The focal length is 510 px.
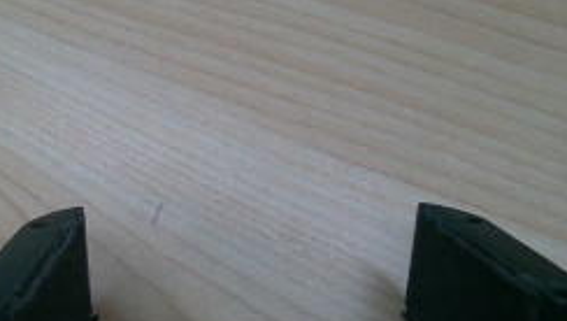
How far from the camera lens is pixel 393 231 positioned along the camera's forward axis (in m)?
0.131

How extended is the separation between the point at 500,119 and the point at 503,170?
17 millimetres

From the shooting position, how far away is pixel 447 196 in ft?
0.457

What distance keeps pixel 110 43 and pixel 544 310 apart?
13.4 cm

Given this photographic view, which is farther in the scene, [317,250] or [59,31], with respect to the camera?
[59,31]

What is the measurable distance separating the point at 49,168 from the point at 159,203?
31 mm

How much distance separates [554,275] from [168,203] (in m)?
0.085

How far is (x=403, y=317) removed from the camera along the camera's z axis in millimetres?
120

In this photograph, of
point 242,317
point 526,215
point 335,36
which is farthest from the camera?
point 335,36

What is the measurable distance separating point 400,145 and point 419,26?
0.048 m

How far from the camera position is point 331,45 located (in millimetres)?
164

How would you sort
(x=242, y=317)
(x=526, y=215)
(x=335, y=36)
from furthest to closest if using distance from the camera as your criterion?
(x=335, y=36) > (x=526, y=215) > (x=242, y=317)

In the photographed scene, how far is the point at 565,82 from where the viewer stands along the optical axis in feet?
0.544

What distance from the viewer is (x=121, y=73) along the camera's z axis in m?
0.148

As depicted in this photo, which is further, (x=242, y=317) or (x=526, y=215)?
(x=526, y=215)

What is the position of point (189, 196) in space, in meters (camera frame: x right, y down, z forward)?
(-0.024, 0.009, 0.128)

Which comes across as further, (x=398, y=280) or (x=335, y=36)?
(x=335, y=36)

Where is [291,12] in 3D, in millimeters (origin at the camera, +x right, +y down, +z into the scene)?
(2, -47, 170)

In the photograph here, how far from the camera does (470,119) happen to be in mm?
154

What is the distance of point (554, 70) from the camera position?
16.8 cm

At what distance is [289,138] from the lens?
5.61 inches

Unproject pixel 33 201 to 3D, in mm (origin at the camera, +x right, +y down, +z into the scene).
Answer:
(-64, 10, 122)
